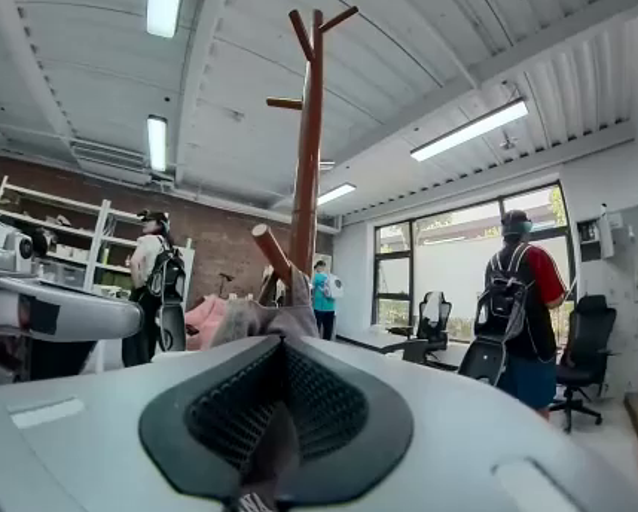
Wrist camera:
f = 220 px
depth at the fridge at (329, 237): no fridge visible
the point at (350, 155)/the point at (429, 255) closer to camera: the point at (350, 155)
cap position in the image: (252, 322)
